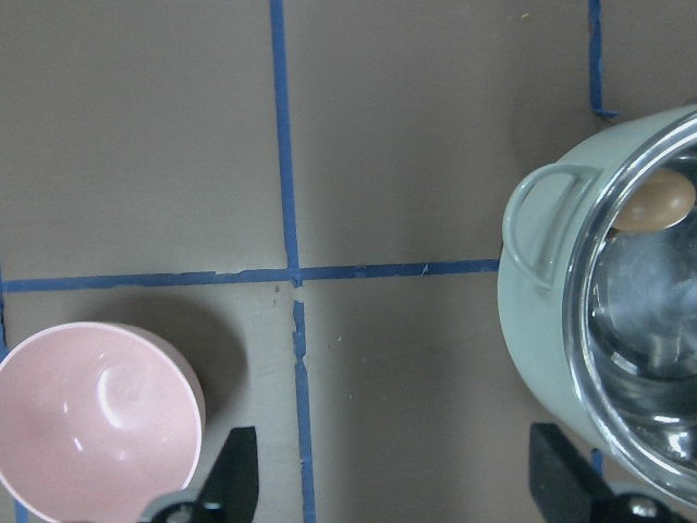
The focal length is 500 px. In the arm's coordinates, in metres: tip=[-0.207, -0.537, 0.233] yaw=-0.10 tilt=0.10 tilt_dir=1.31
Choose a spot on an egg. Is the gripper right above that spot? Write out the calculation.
Egg: at (664, 201)
Going straight down, the gripper lands at: (365, 330)
Gap right in the picture ≈ 0.192 m
Gap up in the picture ≈ 0.091 m
Picture right, in the arm's axes = (cos(yaw), sin(yaw)) = (cos(-0.10), sin(-0.10)) = (0.995, -0.100)
Picture up, in the arm's axes = (-sin(yaw), cos(yaw)) = (0.100, 0.995)
Move = gap right × picture right + gap up × picture up = 0.192 × (0.995, -0.100) + 0.091 × (0.100, 0.995) = (0.200, 0.071) m
New position = tip + move = (-0.207, -0.537) + (0.200, 0.071) = (-0.007, -0.466) m
Length of the move = √(0.200² + 0.071²) = 0.212 m
Lined up (within 0.02 m)? 0.212 ≥ 0.02, so no
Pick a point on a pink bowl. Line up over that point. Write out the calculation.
Pink bowl: at (102, 413)
Going straight down, the gripper lands at: (365, 330)
Gap right in the picture ≈ -0.208 m
Gap up in the picture ≈ -0.061 m
Picture right, in the arm's axes = (cos(yaw), sin(yaw)) = (cos(-0.10), sin(-0.10)) = (0.995, -0.100)
Picture up, in the arm's axes = (-sin(yaw), cos(yaw)) = (0.100, 0.995)
Move = gap right × picture right + gap up × picture up = -0.208 × (0.995, -0.100) + (-0.061) × (0.100, 0.995) = (-0.213, -0.040) m
New position = tip + move = (-0.207, -0.537) + (-0.213, -0.040) = (-0.420, -0.577) m
Length of the move = √((-0.213)² + (-0.040)²) = 0.217 m
Lined up to begin with (within 0.02 m)? 0.217 ≥ 0.02, so no
